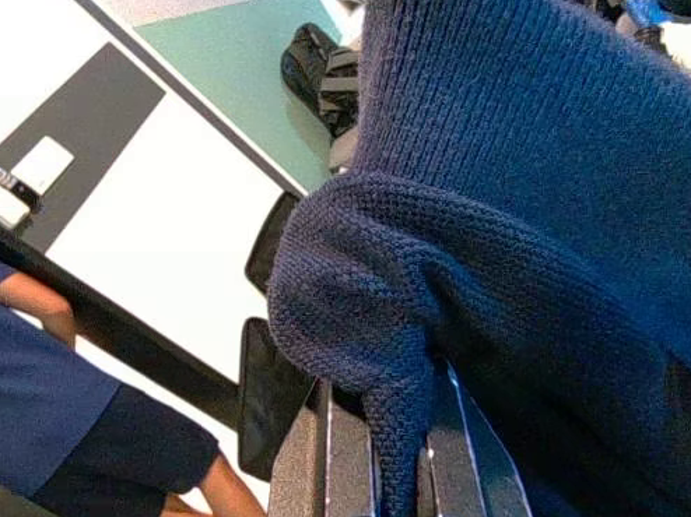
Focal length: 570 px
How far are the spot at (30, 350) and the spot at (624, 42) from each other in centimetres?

It's about 118.9 cm.

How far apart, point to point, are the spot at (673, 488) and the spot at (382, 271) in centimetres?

Estimated: 6.6 cm.

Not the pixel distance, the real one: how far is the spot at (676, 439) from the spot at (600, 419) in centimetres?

roughly 1.5 cm

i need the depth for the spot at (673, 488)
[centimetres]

Close to 9.5 cm.

